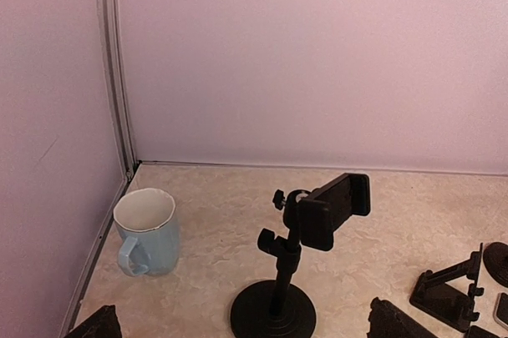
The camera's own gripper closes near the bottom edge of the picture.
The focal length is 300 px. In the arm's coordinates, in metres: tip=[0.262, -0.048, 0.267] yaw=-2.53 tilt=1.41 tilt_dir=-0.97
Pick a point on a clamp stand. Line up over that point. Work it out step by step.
Clamp stand: pixel (272, 316)
Going straight down, the gripper lands: below the image
Error right in the image ~ 0.050 m
Error up in the image ~ 0.129 m
Image right, in the arm's axes = (cos(yaw), sin(yaw)) = (cos(-2.53), sin(-2.53)) = (-0.819, -0.574)
Image up, in the arm's axes = (-sin(yaw), cos(yaw)) = (0.574, -0.819)
Move = error right * image right + error up * image up = 0.050 * (-0.819, -0.574) + 0.129 * (0.574, -0.819) = (0.033, -0.134) m
Goal = tip + move = (0.262, -0.048) + (0.033, -0.134) = (0.295, -0.182) m
Distance to move = sqrt(0.033**2 + (-0.134)**2) = 0.138 m
Lined up already (within 0.02 m)? 0.138 >= 0.02, so no
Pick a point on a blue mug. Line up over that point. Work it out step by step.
Blue mug: pixel (144, 214)
Going straight down, the gripper lands: below the image
Error right in the image ~ -0.126 m
Error up in the image ~ 0.247 m
Image right, in the arm's axes = (cos(yaw), sin(yaw)) = (cos(-2.53), sin(-2.53)) = (-0.819, -0.574)
Image up, in the arm's axes = (-sin(yaw), cos(yaw)) = (0.574, -0.819)
Move = error right * image right + error up * image up = -0.126 * (-0.819, -0.574) + 0.247 * (0.574, -0.819) = (0.245, -0.130) m
Goal = tip + move = (0.262, -0.048) + (0.245, -0.130) = (0.507, -0.178) m
Distance to move = sqrt(0.245**2 + (-0.130)**2) = 0.277 m
Lined up already (within 0.02 m)? 0.277 >= 0.02, so no
